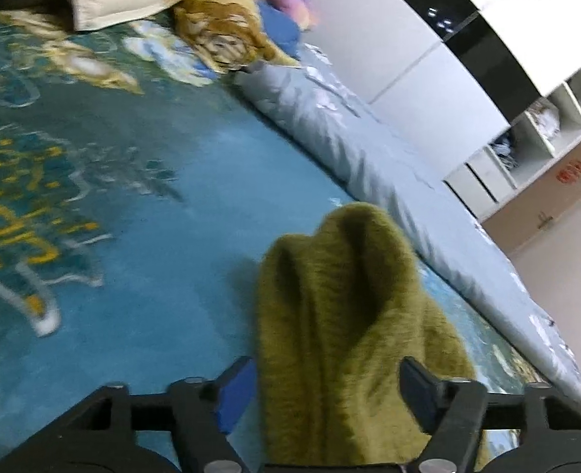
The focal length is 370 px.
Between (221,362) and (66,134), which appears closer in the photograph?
(221,362)

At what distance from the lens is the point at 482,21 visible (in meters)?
1.545

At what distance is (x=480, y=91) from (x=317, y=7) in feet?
3.289

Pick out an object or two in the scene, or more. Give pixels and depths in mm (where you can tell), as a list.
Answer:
- sweater (342, 339): 235 mm
- grey-blue quilt (377, 142)

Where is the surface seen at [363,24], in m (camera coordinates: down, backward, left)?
(-1.121, -1.671, -0.348)

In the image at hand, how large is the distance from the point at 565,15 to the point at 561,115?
0.792 m

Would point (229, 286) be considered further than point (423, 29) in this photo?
No

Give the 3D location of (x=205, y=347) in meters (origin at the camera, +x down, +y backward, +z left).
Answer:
(0.068, -0.220, 0.054)

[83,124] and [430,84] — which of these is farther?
[430,84]

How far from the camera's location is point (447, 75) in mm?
1743

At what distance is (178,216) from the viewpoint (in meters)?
0.289

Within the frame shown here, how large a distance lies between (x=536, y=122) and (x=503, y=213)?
5.494 ft

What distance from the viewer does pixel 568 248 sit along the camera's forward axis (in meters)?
2.536

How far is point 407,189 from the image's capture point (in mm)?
771

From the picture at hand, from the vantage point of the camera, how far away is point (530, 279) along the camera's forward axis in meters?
2.730

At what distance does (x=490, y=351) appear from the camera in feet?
2.089

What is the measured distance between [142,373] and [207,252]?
0.410ft

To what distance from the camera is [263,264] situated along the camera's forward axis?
1.009 feet
